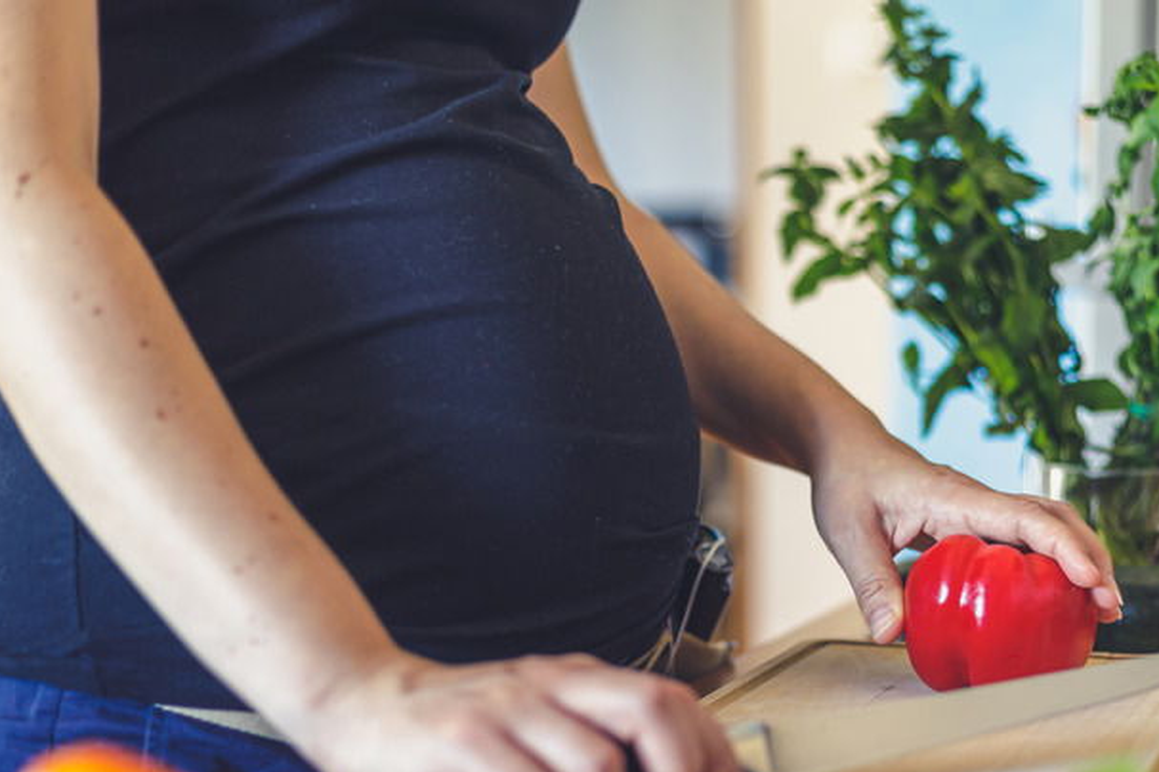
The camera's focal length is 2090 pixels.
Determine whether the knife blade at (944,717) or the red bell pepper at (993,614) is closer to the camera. knife blade
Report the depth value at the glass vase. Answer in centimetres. 111.2
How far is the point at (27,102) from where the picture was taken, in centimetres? 67.2
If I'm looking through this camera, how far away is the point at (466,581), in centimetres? 76.6
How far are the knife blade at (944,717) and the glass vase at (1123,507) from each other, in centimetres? 42.2
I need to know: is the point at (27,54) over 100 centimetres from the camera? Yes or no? No.
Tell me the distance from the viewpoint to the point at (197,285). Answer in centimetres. 74.8
